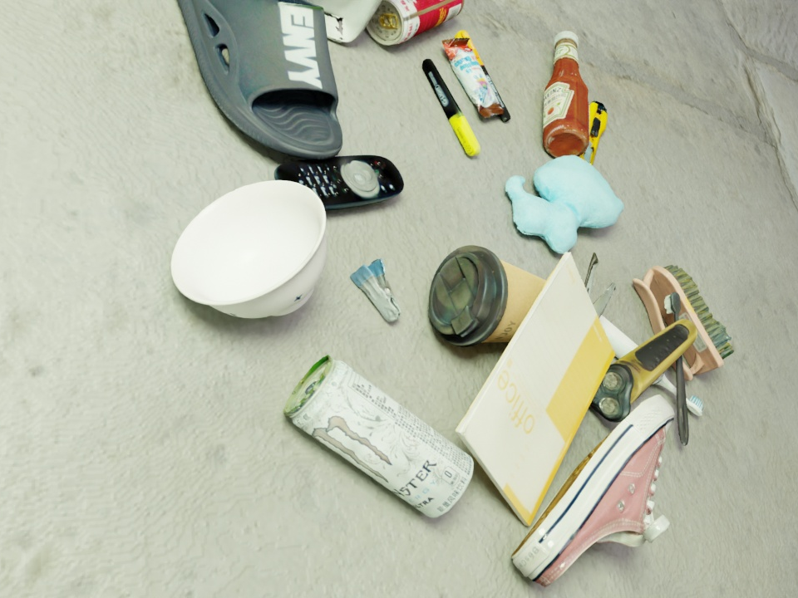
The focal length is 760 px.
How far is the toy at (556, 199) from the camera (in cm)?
89.7
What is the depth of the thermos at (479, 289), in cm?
72.4
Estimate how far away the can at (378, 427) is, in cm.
58.9
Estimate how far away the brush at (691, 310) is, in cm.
94.1
